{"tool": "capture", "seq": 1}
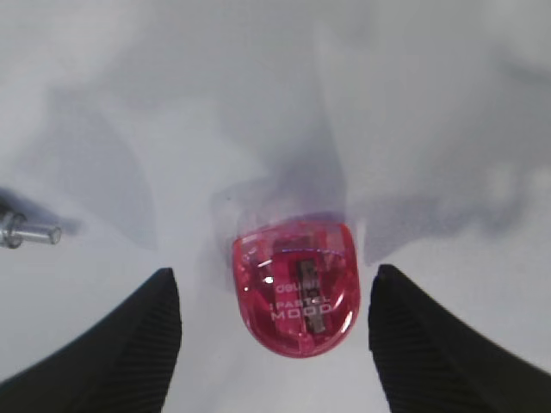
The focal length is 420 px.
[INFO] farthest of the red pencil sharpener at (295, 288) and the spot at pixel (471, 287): spot at pixel (471, 287)
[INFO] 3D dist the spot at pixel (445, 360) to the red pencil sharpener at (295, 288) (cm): 5.4
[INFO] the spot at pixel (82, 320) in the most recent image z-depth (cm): 14.3
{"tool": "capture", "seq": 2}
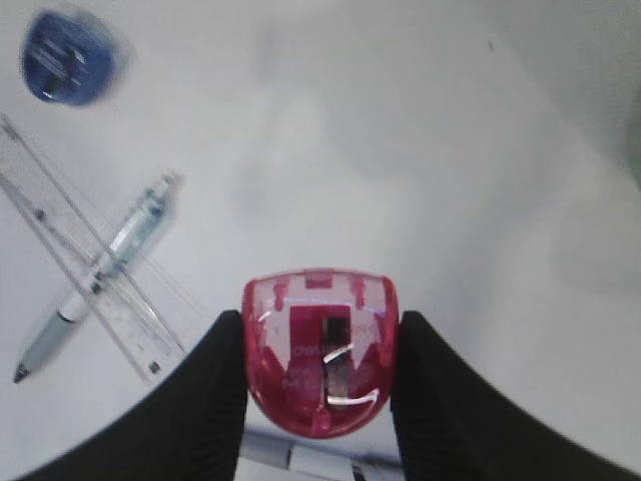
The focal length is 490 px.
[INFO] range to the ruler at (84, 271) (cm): 26.5
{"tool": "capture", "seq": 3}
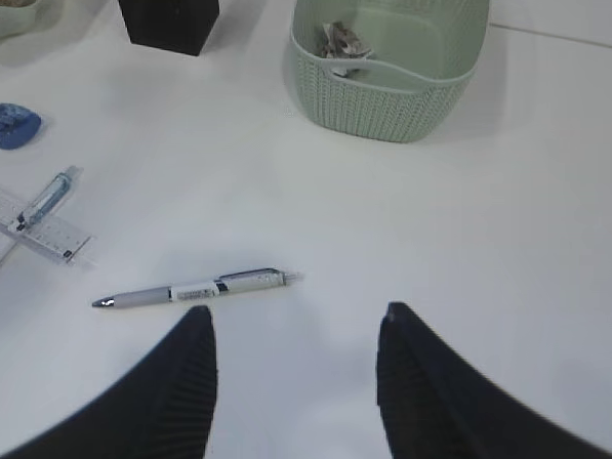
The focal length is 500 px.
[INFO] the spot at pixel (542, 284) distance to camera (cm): 39.2
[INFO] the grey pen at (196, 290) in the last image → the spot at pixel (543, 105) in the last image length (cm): 36.6
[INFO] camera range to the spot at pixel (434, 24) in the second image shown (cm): 21.6
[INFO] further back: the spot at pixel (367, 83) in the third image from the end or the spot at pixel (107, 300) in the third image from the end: spot at pixel (107, 300) in the third image from the end
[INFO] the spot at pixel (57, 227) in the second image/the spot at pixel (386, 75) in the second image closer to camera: spot at pixel (386, 75) in the second image
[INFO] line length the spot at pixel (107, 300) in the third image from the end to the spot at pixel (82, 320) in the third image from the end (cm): 1.2
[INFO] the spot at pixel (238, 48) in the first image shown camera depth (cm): 11.6
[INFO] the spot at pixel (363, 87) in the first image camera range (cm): 12.1
